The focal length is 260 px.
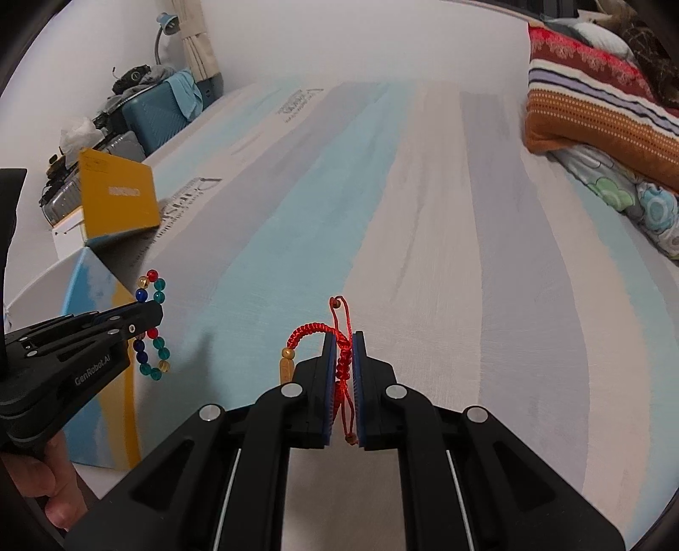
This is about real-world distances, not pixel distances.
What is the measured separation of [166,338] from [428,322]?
0.29 m

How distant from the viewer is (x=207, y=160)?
54.6 centimetres

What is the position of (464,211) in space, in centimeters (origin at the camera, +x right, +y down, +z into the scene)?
(17.7, -9.7, 35.5)

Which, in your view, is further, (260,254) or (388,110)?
(388,110)

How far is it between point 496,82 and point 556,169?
476 millimetres

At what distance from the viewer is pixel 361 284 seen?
10.95 inches

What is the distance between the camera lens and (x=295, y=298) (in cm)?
27.3

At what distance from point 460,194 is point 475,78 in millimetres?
711

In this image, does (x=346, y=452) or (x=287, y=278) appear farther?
(x=287, y=278)

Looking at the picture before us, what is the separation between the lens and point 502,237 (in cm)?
31.7

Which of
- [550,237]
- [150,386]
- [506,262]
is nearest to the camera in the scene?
[150,386]

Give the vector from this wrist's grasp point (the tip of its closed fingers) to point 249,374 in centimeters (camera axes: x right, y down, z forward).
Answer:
(-9.1, 5.5, 9.1)

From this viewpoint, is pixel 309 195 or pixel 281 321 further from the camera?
pixel 309 195

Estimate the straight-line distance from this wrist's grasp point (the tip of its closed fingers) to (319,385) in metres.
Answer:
0.05

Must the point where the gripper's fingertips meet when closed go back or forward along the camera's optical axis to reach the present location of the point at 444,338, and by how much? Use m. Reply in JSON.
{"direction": "forward", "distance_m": 0.101}

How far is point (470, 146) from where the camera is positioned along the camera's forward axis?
1.634 ft

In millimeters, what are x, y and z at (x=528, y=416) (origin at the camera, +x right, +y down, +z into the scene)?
(167, 129, 170)

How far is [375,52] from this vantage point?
700 mm

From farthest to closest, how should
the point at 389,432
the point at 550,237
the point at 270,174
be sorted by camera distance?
the point at 270,174 > the point at 550,237 > the point at 389,432

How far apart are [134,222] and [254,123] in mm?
537

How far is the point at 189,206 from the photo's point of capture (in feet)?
1.37

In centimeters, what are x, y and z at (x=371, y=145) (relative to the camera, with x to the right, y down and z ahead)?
(5.3, -27.7, 50.2)

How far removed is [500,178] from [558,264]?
0.22m

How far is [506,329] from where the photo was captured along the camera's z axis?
23.0 centimetres

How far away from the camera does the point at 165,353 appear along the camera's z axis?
155 mm

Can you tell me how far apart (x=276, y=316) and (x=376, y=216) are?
0.626 feet

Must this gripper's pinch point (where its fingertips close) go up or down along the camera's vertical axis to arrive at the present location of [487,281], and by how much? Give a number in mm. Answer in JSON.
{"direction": "up", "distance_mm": 31}
